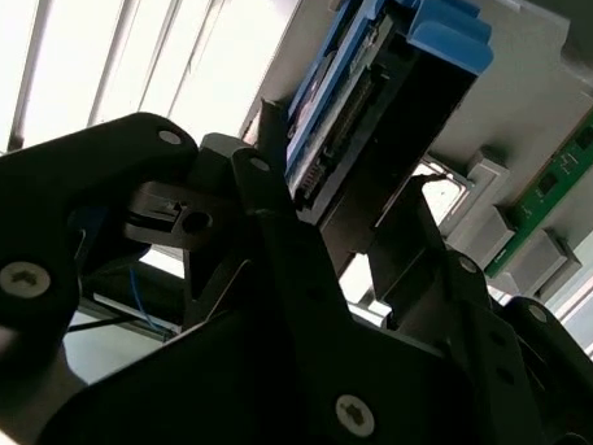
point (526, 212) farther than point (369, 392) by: 20 cm
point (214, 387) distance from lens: 7 cm
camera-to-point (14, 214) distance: 7 cm
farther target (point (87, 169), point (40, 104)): point (40, 104)
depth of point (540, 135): 26 cm
